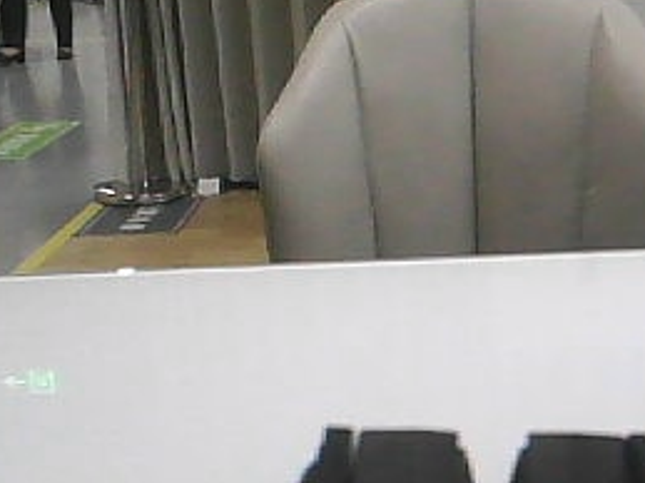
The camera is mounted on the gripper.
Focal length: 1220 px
### What's the depth to the surface at [384, 11], in m? Round it.
~1.3 m

### What distance separates the surface at [593, 26] from the camera, in m? Round it.
~1.3 m

### Does the surface at [379, 369] appear deeper in the image than the surface at [305, 175]?
no

